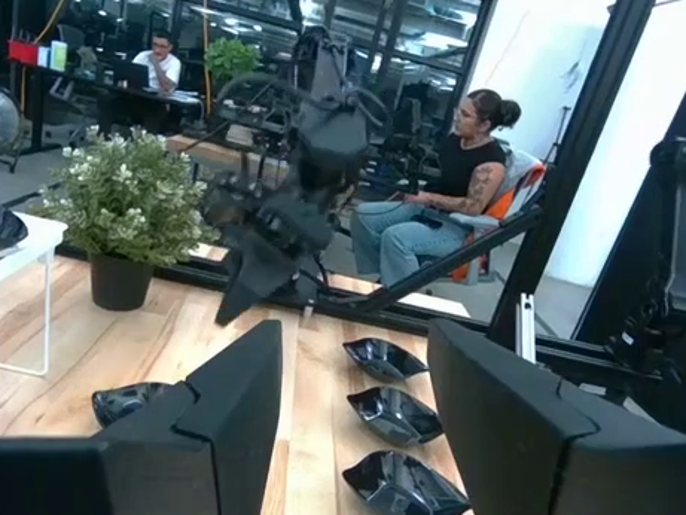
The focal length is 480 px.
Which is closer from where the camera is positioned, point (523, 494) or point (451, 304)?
point (523, 494)

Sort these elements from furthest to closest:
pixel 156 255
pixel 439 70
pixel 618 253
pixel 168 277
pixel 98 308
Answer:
pixel 439 70 → pixel 618 253 → pixel 168 277 → pixel 98 308 → pixel 156 255

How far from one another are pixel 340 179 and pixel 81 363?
1.081 feet

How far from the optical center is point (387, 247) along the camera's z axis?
7.313 ft

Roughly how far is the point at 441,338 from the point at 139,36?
4.114m

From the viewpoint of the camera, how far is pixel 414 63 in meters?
3.511

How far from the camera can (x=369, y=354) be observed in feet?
2.004

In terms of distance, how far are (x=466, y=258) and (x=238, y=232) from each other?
0.388m

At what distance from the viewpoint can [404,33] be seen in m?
3.482

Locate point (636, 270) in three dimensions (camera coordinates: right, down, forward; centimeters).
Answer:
(146.0, 6.4, 248.5)

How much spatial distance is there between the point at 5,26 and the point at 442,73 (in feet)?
10.830

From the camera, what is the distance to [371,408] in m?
0.518

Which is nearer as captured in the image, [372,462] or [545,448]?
[545,448]

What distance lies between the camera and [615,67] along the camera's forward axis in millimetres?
647

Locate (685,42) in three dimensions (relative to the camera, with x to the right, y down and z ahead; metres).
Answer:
(2.189, -1.379, 3.212)

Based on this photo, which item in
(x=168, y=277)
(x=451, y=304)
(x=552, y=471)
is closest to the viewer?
(x=552, y=471)

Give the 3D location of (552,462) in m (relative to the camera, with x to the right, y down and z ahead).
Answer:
(0.027, 0.026, 0.063)

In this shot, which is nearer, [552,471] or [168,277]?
[552,471]

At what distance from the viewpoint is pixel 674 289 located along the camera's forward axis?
2.377 ft

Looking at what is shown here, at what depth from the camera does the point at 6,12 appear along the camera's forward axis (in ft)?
11.392

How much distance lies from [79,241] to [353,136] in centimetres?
33.2

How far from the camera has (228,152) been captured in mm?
1933

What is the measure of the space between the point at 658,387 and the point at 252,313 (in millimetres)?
657
